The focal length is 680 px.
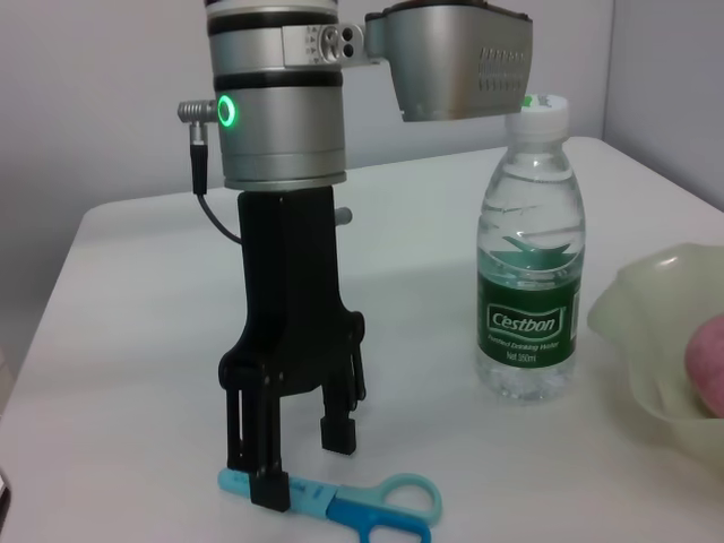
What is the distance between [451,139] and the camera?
832 millimetres

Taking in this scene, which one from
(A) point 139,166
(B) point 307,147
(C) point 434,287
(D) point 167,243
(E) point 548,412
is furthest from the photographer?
(A) point 139,166

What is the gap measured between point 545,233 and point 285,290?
0.489ft

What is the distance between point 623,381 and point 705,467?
7.8cm

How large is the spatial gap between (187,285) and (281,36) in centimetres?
34.7

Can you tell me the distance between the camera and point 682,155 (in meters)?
0.692

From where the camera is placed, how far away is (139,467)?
1.297 feet

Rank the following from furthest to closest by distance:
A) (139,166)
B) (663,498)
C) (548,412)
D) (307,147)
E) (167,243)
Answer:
(139,166)
(167,243)
(548,412)
(663,498)
(307,147)

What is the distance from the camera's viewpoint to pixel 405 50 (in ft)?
0.870

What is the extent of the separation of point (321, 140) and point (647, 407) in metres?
0.201

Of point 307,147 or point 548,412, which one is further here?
point 548,412

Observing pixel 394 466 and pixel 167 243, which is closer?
pixel 394 466

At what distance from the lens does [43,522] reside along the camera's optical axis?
364mm

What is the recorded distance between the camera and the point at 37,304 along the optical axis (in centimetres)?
81.6

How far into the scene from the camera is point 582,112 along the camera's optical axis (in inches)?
33.06

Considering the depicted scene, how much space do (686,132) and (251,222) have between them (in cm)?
54.1

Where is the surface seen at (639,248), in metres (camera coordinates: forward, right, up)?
(0.579, 0.227, 0.021)

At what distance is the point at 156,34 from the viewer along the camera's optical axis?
2.321 feet

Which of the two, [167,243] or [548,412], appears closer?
[548,412]

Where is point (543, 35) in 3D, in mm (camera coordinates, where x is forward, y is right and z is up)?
(785, 197, 270)

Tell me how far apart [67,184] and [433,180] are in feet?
1.320

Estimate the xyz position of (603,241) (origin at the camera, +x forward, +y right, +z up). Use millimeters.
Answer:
(597, 203, 28)

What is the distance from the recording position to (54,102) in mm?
716
